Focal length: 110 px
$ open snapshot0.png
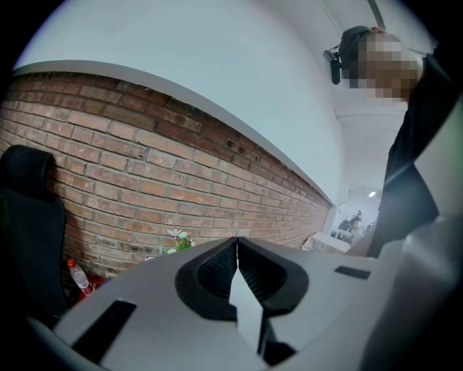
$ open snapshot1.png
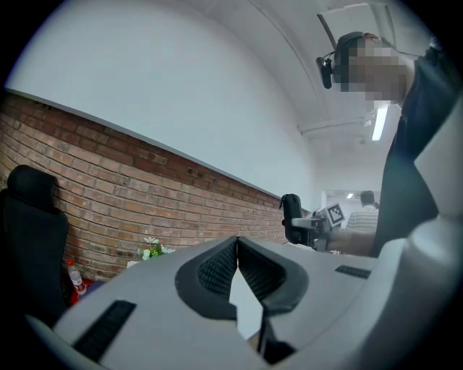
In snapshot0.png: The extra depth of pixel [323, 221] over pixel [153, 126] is 173.6 centimeters.
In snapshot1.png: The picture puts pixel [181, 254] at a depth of 7.3 centimeters.
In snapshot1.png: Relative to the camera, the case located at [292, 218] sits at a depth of 31.3 centimeters.
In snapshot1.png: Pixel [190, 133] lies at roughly 54.3 centimeters from the camera.
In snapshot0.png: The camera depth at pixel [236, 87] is 33.7 centimeters.
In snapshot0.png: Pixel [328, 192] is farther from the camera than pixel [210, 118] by 84.5 centimeters.
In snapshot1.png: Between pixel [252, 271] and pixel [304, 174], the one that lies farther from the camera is pixel [304, 174].
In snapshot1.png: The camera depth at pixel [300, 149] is 170.6 centimeters.
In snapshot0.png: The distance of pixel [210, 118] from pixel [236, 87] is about 17.5 centimeters.
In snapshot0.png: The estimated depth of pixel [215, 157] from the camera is 50.1 centimeters.
